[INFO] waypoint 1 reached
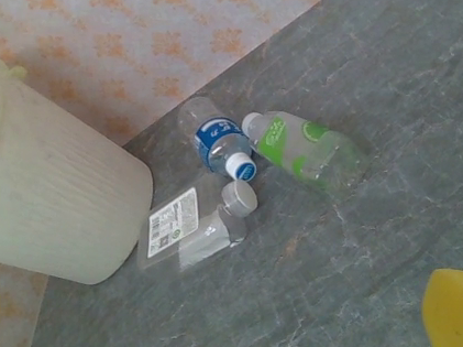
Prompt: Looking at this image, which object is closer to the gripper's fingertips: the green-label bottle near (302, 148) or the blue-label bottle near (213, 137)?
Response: green-label bottle

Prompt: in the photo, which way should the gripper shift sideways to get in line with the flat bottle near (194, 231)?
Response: left

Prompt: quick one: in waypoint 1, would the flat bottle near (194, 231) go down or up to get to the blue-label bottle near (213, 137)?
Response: up

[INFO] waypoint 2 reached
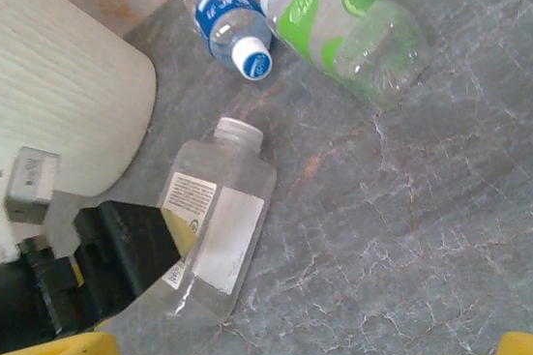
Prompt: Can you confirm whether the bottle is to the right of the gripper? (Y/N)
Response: N.

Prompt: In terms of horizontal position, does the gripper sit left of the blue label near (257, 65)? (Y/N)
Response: N.

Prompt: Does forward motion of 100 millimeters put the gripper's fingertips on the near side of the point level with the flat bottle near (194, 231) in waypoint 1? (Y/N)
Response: Y.

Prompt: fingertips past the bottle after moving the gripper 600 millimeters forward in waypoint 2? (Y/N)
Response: Y.

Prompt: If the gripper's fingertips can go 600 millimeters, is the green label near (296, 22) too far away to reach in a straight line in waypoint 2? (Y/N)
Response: N.

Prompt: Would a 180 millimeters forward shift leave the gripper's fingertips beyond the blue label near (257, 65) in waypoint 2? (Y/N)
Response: N.

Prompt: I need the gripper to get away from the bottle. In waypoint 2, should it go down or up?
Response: down

